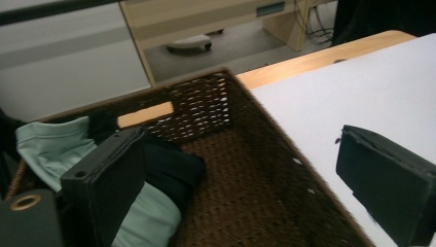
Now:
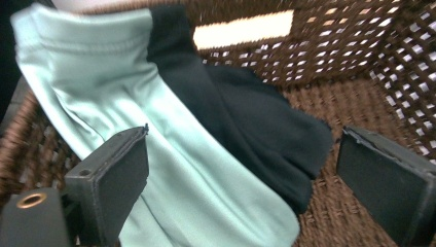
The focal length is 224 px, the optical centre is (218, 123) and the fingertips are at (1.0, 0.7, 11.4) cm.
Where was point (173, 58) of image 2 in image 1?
[104, 134]
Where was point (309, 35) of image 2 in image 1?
[184, 111]
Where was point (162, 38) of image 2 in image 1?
[96, 126]
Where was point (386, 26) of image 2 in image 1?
[226, 100]
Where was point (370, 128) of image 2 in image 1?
[233, 155]
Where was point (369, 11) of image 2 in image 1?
[211, 95]
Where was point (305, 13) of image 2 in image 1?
[177, 101]
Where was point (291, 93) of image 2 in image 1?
[187, 144]
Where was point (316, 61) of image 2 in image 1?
[196, 123]
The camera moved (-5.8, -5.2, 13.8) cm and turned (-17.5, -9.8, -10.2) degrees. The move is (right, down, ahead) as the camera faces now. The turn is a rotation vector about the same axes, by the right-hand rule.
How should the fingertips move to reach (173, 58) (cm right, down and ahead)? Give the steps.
Match in image 1: (104, 134)
Lens distortion: small, but the point shifts too little to triangulate reliably
Estimated depth ~ 15.5 cm
Right of the camera = (x - centre x) * depth / focal length = (173 - 218) * 15.5 / 224 = -3.1 cm
Down from the camera = (y - centre y) * depth / focal length = (58 - 123) * 15.5 / 224 = -4.5 cm
From the fingertips = (right, down, depth) - fingertips = (-3.1, -4.5, 15.5) - (1.0, 0.7, 11.4) = (-4.1, -5.2, 4.1) cm
Would closing now pinch that exact spot? no
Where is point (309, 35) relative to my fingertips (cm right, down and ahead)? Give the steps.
Match in image 1: (184, 111)
Lens distortion: small
Without the rotation = (184, 111) rotated by (17.5, 9.8, 10.2) degrees = (231, 37)
Shift in x = 231 - 309 = -78 px
Pixels from centre = 231 - 218 = 13 px
Depth = (focal length * move right - pixels from centre * move ahead) / shift = (224 * (-5.8) - 13 * 13.8) / (-78) = (-1299.2 - 179.4) / (-78) = -1478.6 / (-78) = 19.0 cm
Right of the camera = (x - centre x) * depth / focal length = (309 - 218) * 19.0 / 224 = 7.7 cm
Down from the camera = (y - centre y) * depth / focal length = (35 - 123) * 19.0 / 224 = -7.5 cm
From the fingertips = (right, down, depth) - fingertips = (7.7, -7.5, 19.0) - (1.0, 0.7, 11.4) = (6.7, -8.2, 7.6) cm
Would closing now pinch that exact spot? no
